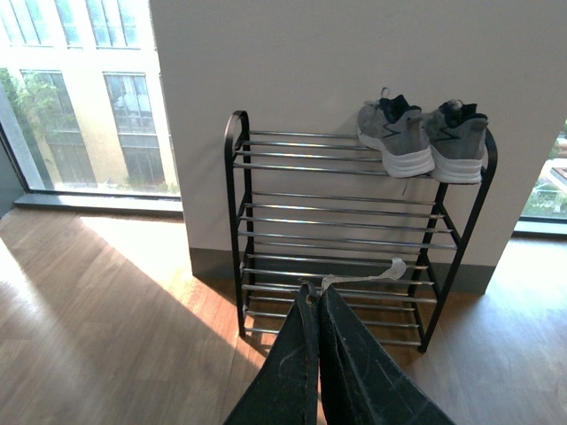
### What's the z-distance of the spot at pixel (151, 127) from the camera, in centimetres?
Roughly 131.5 centimetres.

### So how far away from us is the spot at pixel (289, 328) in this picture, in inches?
Close to 3.1 inches.

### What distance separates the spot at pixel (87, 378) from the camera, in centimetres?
Maybe 83.3 centimetres.

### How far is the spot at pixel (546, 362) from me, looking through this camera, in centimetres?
The camera is 88.5 centimetres from the spot at pixel (546, 362).

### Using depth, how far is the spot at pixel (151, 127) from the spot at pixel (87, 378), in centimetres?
roughly 86.5 centimetres

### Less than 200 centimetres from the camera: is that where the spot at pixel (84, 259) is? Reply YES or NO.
YES

